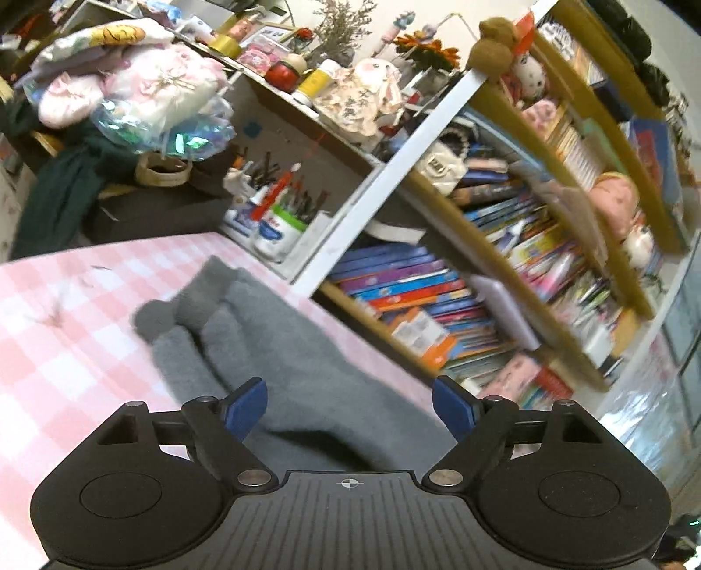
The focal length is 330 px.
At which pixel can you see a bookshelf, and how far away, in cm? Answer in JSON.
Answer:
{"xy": [438, 298], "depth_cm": 70.8}

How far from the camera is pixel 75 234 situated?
248mm

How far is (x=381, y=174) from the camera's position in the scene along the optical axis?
21.77 inches

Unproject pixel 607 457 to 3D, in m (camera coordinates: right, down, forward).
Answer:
(0.060, 0.036, 0.053)

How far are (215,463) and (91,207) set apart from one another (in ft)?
1.106

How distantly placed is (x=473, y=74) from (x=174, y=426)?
728mm

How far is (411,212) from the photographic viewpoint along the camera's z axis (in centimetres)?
71.6

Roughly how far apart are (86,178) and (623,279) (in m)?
1.166

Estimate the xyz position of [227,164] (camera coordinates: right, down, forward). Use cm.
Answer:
(-19.8, -22.0, 46.3)

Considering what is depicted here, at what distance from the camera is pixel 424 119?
538mm

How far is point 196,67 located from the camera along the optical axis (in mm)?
328

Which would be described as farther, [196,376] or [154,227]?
[154,227]

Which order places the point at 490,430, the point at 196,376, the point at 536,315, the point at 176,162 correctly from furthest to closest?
the point at 536,315 → the point at 176,162 → the point at 196,376 → the point at 490,430

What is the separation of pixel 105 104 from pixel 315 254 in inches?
17.19

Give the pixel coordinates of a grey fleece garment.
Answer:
(280,350)

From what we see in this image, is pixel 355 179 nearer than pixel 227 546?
No

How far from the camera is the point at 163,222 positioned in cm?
35.7

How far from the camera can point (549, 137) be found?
0.640m

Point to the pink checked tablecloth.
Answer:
(65, 324)

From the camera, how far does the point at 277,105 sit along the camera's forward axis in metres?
0.653

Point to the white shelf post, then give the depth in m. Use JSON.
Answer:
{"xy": [394, 175], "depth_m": 0.556}
